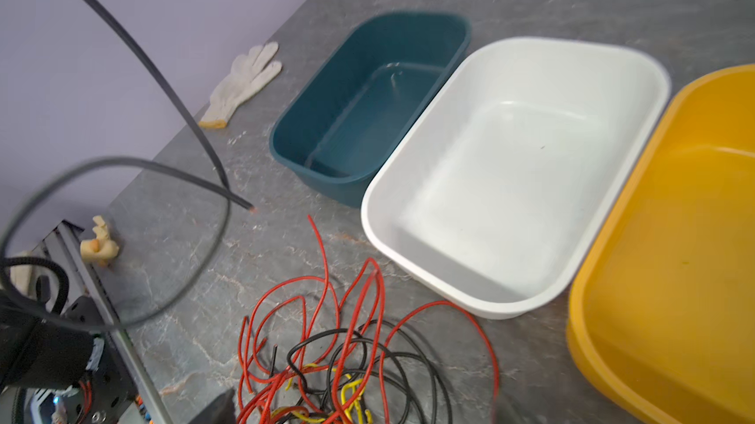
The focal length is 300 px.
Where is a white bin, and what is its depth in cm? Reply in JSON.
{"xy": [492, 194], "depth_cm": 29.1}
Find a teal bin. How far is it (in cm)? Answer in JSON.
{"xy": [348, 119], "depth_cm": 41.0}
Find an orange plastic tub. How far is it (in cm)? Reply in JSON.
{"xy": [673, 329], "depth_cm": 20.2}
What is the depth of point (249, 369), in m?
0.293
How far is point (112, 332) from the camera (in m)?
0.366
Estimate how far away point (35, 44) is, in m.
0.428
